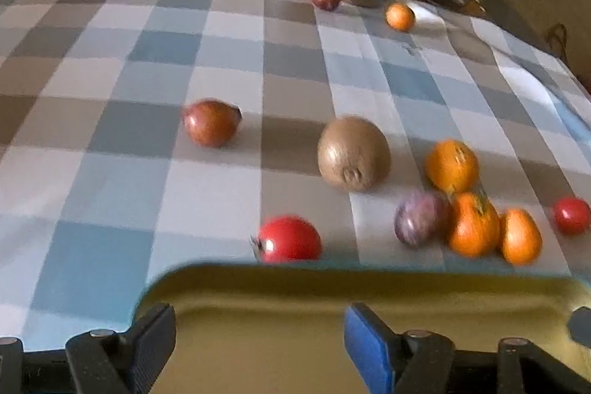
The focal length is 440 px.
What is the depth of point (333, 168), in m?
0.28
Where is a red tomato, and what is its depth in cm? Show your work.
Location: (289, 239)
Edges: (254, 241), (319, 236)
Size in pixels = √((319 − 254)² + (241 − 236)²) = 65 px
Actual size ≈ 3.6 cm
Distance = focal length × actual size / size in pixels = 440 × 3.6 / 65 = 24.4 cm
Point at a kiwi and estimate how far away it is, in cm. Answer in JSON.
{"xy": [353, 153], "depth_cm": 27.8}
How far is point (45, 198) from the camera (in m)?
0.26
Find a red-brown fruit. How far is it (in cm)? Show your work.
Location: (210, 123)
Edges: (183, 114), (237, 132)
Size in pixels = √((237 − 183)² + (132 − 114)²) = 57 px
Actual size ≈ 4.0 cm
Distance = focal length × actual size / size in pixels = 440 × 4.0 / 57 = 30.9 cm
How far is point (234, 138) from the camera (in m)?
0.33
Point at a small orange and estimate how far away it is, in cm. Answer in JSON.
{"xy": [400, 16], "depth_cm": 49.9}
